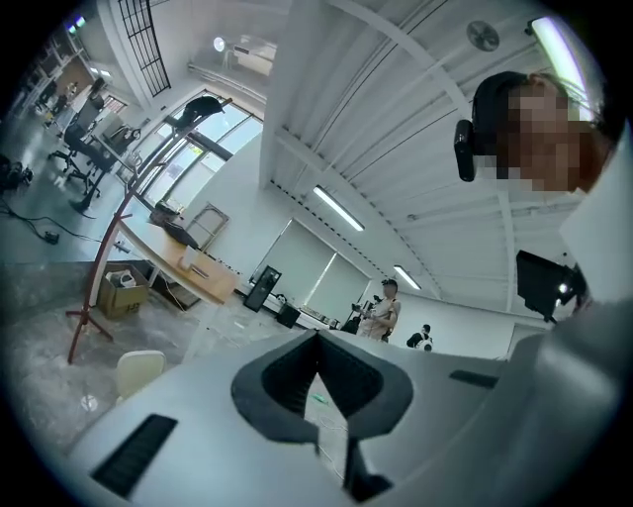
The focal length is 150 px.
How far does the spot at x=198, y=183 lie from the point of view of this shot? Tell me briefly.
Around 10.9 ft.
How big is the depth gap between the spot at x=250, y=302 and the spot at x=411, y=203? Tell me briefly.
Roughly 3.9 ft.
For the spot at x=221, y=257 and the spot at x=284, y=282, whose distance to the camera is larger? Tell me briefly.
The spot at x=284, y=282 sits farther back.
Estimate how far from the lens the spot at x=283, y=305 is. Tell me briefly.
The camera is 12.3 ft from the spot at x=283, y=305.
